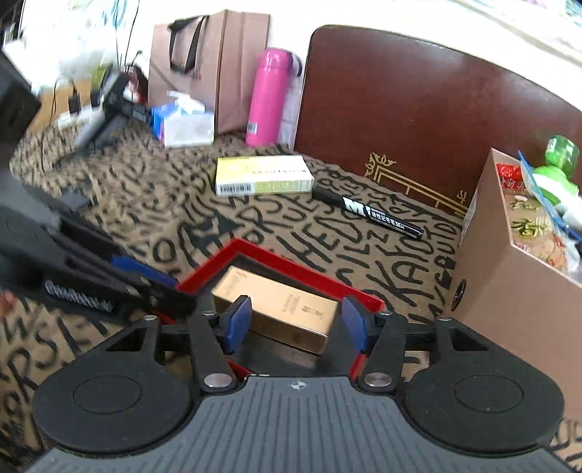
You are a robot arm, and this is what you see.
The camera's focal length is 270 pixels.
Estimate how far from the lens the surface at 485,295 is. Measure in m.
0.126 meters

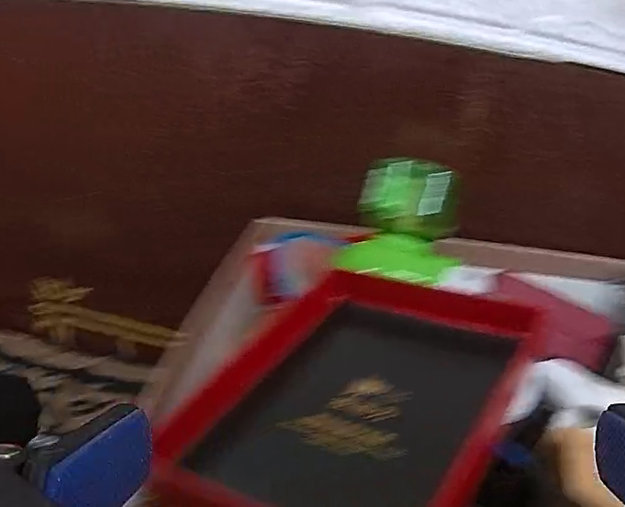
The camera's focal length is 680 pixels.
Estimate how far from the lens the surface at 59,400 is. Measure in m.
0.411 meters

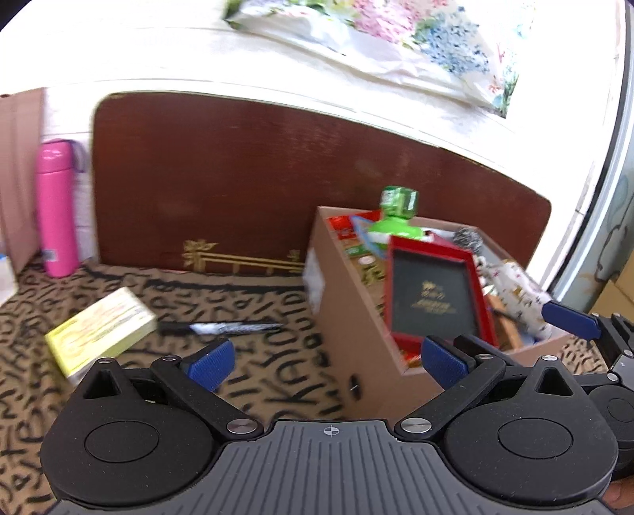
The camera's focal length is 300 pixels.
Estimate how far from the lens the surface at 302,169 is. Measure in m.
0.385 meters

